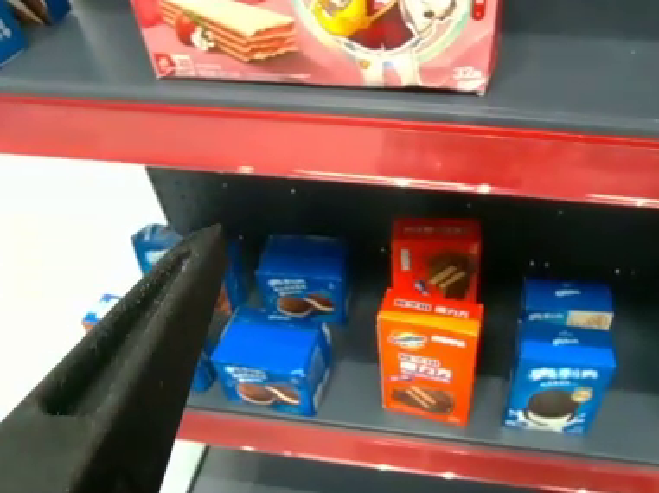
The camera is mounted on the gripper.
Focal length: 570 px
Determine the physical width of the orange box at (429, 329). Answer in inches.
About 4.0 inches across.
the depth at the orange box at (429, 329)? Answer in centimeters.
It's about 56.5 centimeters away.
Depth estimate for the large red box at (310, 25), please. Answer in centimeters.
Looks like 34.3 centimeters.
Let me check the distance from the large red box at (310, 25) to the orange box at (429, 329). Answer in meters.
About 0.312 meters.
